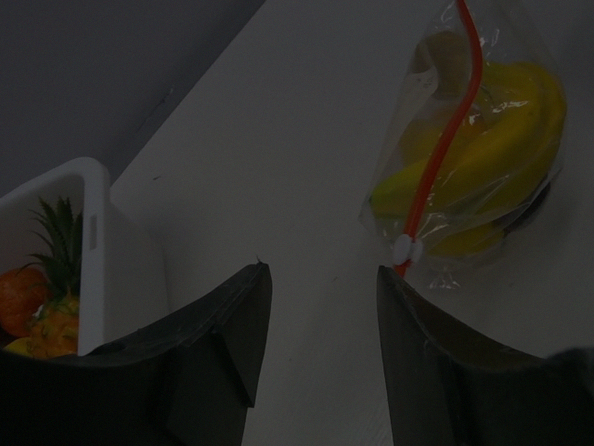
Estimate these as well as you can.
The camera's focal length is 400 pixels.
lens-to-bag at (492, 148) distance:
9.1 inches.
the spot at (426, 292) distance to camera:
14.8 inches.
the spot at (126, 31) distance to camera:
24.5 inches.
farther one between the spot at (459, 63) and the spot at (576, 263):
The spot at (576, 263).
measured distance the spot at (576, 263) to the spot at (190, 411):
14.9 inches.
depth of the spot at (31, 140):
22.8 inches.
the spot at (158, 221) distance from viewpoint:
21.8 inches.
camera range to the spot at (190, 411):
3.0 inches.
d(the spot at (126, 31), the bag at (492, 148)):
23.2 inches.
